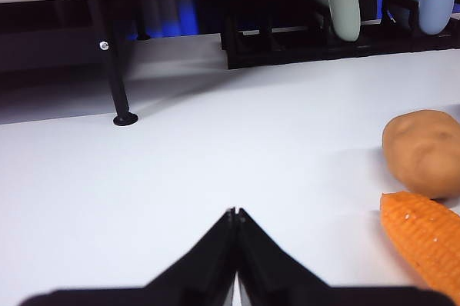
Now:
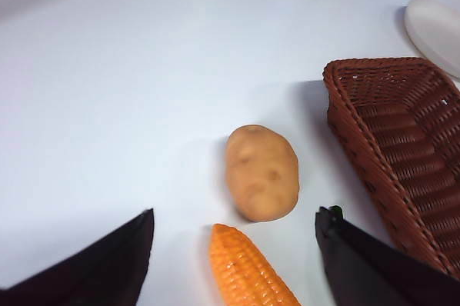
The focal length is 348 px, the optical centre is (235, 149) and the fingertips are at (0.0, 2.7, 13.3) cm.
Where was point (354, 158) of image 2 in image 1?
out of view
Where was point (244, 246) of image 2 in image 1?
[422, 198]
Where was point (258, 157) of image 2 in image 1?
[420, 124]
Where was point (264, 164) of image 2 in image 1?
[428, 127]
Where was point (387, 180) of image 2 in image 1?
out of view
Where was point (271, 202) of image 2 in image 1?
[447, 159]
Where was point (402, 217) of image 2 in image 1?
out of view
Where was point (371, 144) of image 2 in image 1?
out of view
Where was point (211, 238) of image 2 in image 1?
[380, 205]
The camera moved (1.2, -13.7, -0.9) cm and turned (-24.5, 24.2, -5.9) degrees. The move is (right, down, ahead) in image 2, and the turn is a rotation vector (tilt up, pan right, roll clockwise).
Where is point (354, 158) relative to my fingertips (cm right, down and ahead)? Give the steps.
In image 1: out of view, so can't triangulate
Estimated depth: about 36.6 cm
Right of the camera = (x - centre x) * depth / focal length = (354 - 235) * 36.6 / 348 = 12.5 cm
Down from the camera = (y - centre y) * depth / focal length = (158 - 149) * 36.6 / 348 = 0.9 cm
Offset = (right, down, depth) - fingertips = (12.5, 0.9, 36.6) - (0.0, 2.7, 13.3) = (12.5, -1.8, 23.3) cm
Between the fingers? no
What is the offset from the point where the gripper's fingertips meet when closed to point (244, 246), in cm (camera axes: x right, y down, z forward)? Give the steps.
In image 1: (422, 198)
Lens distortion: small
Without the rotation = (422, 198) rotated by (24.5, -24.2, 5.9) degrees = (262, 57)
Parallax in y = 57 - 246 = -189 px
Pixels from centre = 57 - 149 = -92 px
Depth = (focal length * move down - pixels from centre * move ahead) / parallax = (348 * (-13.7) - (-92) * (-0.9)) / (-189) = (-4767.6 - 82.8) / (-189) = -4850.4 / (-189) = 25.7 cm
Right of the camera = (x - centre x) * depth / focal length = (244 - 235) * 25.7 / 348 = 0.7 cm
Down from the camera = (y - centre y) * depth / focal length = (246 - 149) * 25.7 / 348 = 7.2 cm
Offset = (right, down, depth) - fingertips = (0.7, 7.2, 25.7) - (0.0, 2.7, 13.3) = (0.7, 4.5, 12.4) cm
Between the fingers? no
